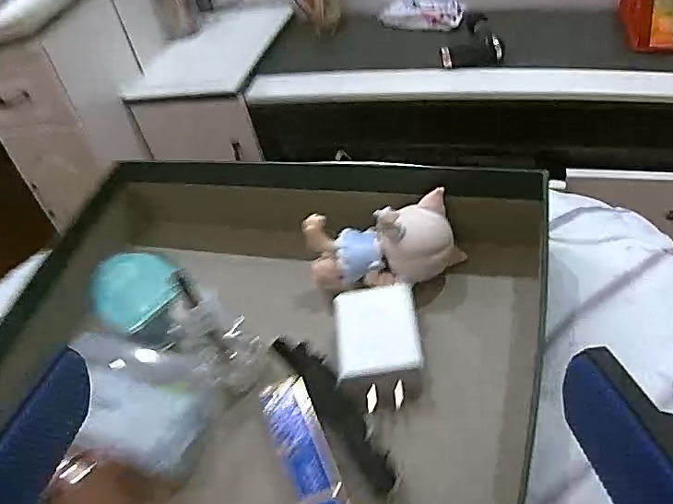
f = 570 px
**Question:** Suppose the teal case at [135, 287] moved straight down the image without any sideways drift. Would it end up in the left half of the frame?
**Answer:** Yes

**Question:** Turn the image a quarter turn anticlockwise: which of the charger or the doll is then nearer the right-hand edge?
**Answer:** The charger

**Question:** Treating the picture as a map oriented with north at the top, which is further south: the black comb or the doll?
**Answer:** The black comb

